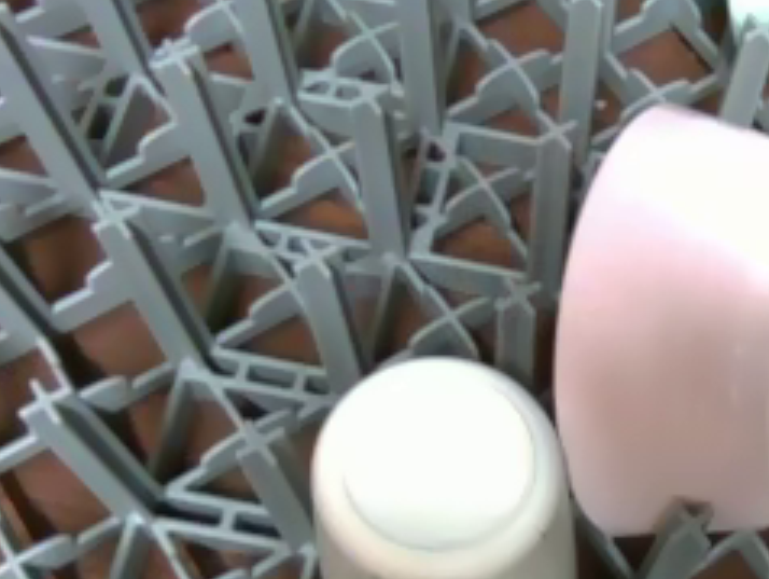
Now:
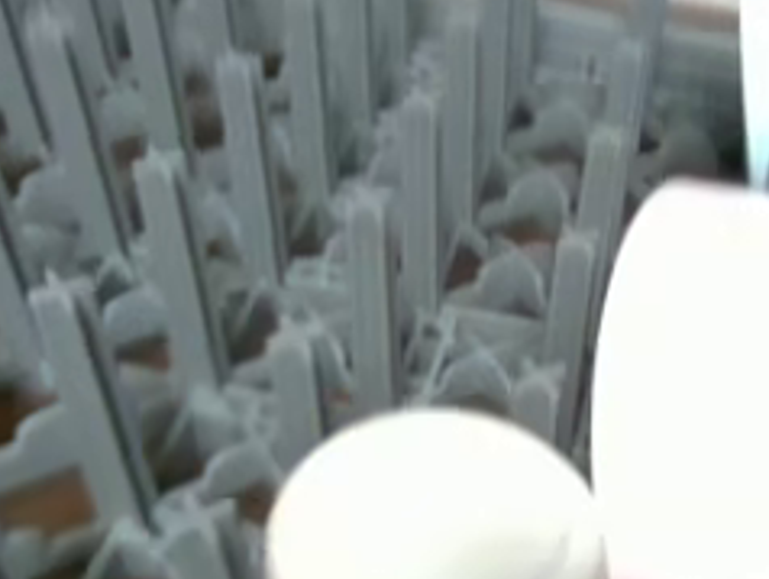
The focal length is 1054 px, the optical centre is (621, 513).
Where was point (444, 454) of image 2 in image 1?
[440, 406]
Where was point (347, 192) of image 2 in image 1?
out of view
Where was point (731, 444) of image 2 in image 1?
[662, 396]
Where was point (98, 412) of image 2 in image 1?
[160, 298]
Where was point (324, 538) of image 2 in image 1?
[355, 486]
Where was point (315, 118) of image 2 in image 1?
out of view
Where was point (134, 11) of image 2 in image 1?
out of view
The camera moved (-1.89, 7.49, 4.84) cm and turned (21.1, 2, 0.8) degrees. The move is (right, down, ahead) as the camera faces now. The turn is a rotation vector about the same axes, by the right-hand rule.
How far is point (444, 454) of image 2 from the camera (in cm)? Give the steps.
Match in image 1: (440, 406)
Lens distortion: small
With the camera's turn undone = (440, 406) rotated by (-21.1, -2, -0.8) degrees = (396, 805)
Disparity in y = 805 - 454 = 351 px
Pixels from centre = 805 - 513 = 292 px
Depth = (focal length * move down - pixels from centre * move ahead) / disparity = (1054 * 7.49 - 292 * 4.84) / 351 = (7894.46 - 1413.28) / 351 = 6481.18 / 351 = 18.5 cm
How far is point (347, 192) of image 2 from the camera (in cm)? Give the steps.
Match in image 1: out of view, so can't triangulate
Depth ~ 39.4 cm
